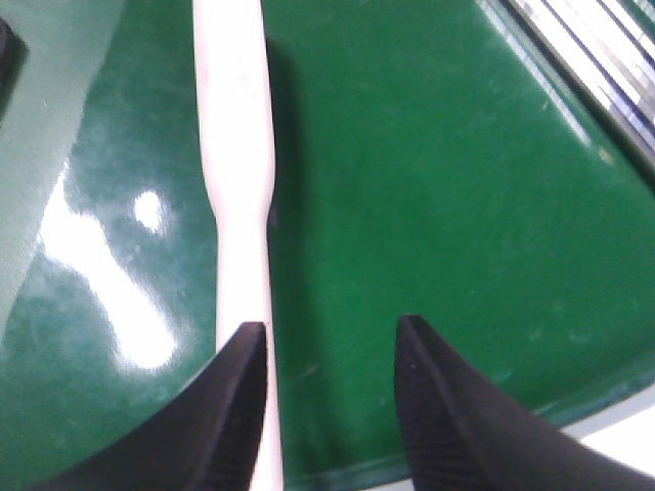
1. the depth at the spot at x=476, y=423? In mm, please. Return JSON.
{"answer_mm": 74}
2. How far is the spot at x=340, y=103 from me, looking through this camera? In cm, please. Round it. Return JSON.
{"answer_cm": 34}
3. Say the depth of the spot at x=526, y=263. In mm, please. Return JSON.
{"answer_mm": 313}
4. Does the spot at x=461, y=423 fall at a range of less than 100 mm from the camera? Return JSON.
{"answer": true}
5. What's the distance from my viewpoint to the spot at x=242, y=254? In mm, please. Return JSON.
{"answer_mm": 231}
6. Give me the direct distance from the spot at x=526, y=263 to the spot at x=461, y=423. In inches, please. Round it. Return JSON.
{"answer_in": 10}
